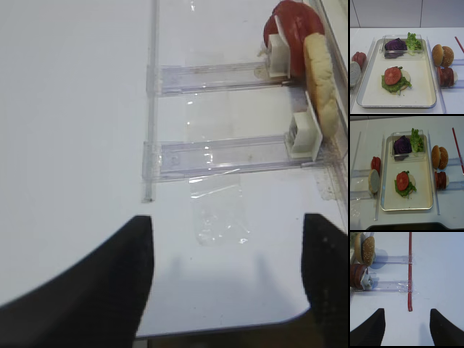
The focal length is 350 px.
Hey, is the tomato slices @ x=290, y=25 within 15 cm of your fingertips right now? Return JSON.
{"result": false}
